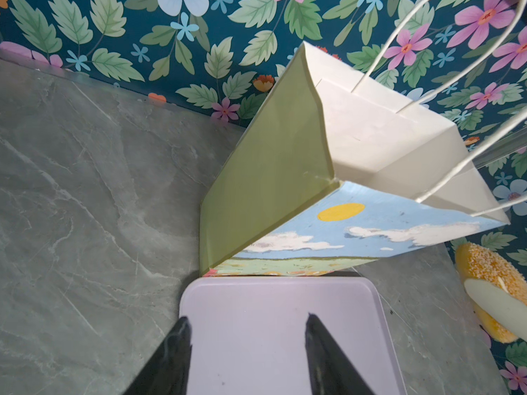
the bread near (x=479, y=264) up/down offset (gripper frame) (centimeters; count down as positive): 11.5
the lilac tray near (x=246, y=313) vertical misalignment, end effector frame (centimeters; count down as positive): 20.6
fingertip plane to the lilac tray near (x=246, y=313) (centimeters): 16.8
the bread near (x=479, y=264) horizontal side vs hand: right
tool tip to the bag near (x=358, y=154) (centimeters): 26.1
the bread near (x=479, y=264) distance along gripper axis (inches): 6.3
